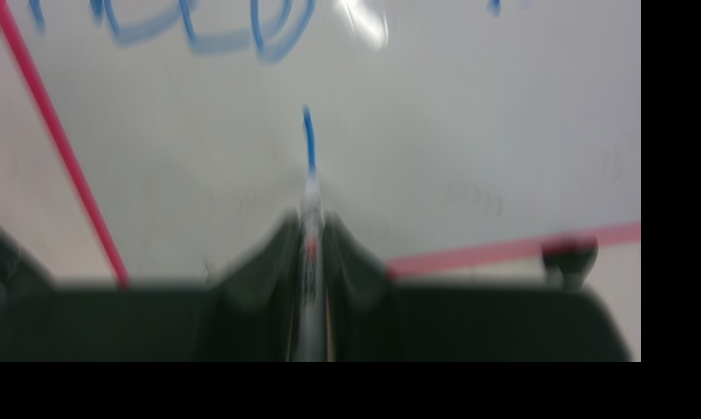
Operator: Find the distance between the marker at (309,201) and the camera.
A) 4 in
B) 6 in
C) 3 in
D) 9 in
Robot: B
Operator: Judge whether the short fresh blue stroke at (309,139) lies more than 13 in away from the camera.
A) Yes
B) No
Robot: B
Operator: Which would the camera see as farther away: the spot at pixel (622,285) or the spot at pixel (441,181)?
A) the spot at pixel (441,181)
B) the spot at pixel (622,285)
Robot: B
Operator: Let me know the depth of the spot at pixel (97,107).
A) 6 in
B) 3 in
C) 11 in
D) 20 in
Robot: A
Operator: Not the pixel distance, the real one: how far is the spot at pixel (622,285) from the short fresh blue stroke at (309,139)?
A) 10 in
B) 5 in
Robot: A
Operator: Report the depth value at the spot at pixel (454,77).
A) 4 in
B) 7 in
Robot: B
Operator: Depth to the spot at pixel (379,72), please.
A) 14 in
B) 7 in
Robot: B
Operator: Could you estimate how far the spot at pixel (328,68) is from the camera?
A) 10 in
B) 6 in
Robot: B
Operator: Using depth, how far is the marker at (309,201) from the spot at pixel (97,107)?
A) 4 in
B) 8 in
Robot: A
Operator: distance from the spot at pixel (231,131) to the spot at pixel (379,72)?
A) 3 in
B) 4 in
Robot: A
